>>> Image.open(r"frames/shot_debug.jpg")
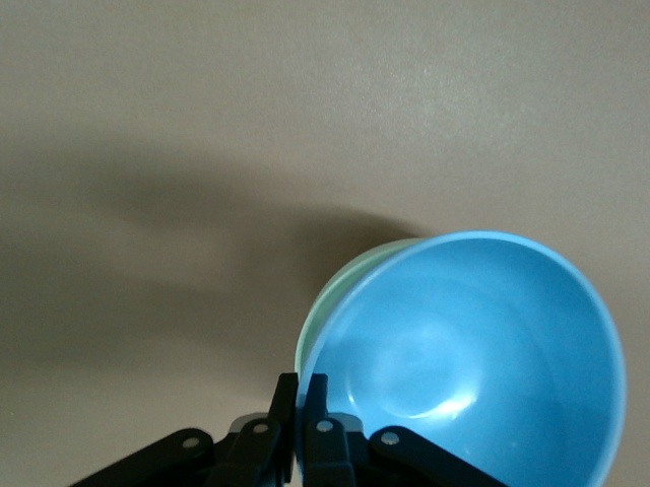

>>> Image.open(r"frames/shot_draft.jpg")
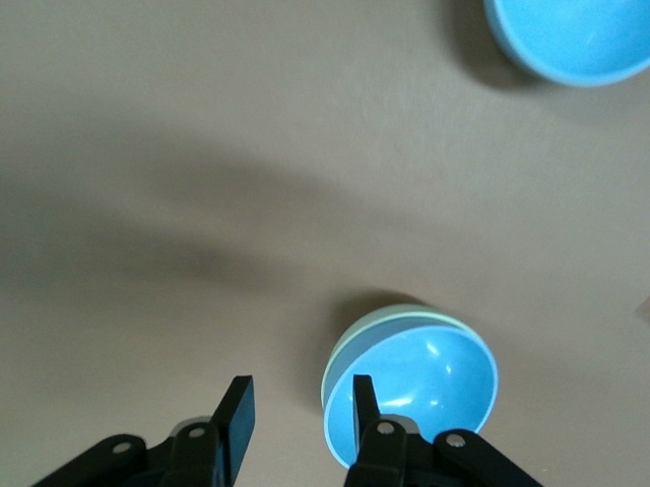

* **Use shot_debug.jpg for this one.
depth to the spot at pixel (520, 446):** 0.164m
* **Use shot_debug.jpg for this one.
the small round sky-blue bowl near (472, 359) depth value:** 0.179m
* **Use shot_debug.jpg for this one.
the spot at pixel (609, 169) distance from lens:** 0.235m
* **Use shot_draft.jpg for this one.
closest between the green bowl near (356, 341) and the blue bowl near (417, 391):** The green bowl
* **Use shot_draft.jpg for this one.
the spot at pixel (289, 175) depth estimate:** 0.296m
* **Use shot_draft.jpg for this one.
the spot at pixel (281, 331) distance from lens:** 0.334m
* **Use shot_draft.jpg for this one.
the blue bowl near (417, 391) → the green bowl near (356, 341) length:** 0.097m
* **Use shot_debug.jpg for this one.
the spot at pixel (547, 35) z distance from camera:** 0.209m
